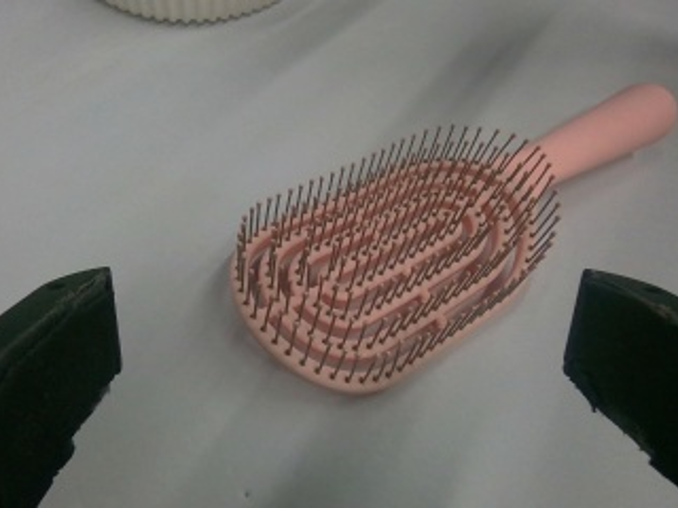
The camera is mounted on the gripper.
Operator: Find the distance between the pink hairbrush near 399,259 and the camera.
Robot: The distance from the camera to the pink hairbrush near 399,259 is 16.8 cm.
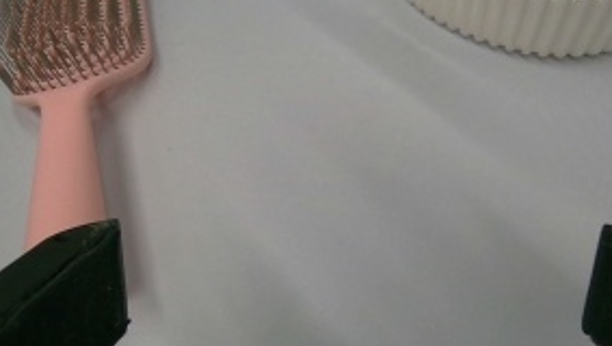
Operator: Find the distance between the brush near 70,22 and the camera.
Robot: The distance from the camera to the brush near 70,22 is 25.5 cm.
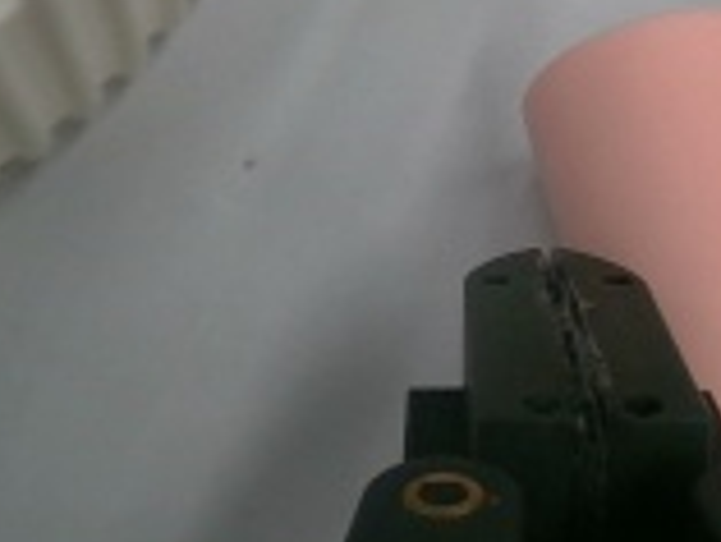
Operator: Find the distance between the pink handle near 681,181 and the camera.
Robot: The distance from the camera to the pink handle near 681,181 is 9.3 cm.
